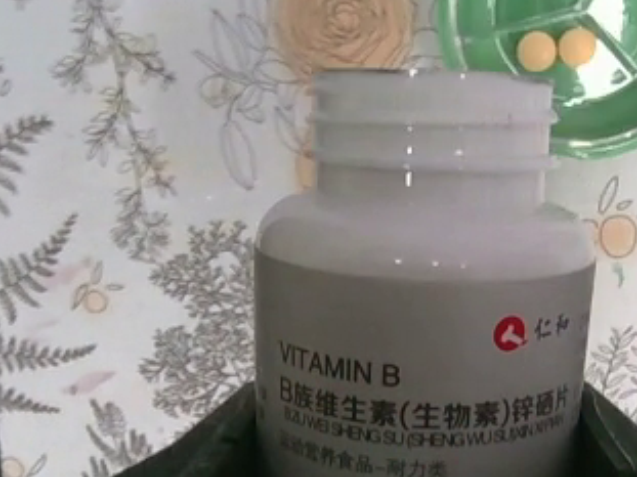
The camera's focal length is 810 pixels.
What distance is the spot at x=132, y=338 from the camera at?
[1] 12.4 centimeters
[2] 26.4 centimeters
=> [2] 26.4 centimeters
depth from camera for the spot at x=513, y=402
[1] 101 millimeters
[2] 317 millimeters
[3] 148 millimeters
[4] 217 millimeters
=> [1] 101 millimeters
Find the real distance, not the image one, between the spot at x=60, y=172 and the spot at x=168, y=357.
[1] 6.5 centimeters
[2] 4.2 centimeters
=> [1] 6.5 centimeters
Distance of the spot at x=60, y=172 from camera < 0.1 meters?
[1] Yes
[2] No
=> [2] No
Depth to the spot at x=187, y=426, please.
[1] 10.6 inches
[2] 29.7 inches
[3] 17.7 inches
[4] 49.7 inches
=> [1] 10.6 inches
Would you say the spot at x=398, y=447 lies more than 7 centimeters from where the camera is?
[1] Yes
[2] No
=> [1] Yes
